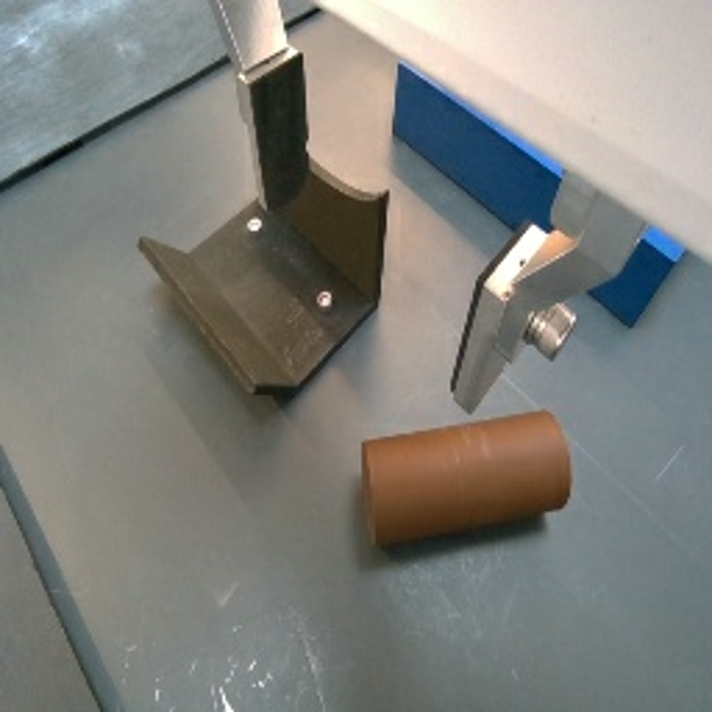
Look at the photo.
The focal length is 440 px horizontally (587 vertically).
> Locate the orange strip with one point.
no orange strip in view
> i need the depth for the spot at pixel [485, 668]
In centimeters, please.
20.7cm
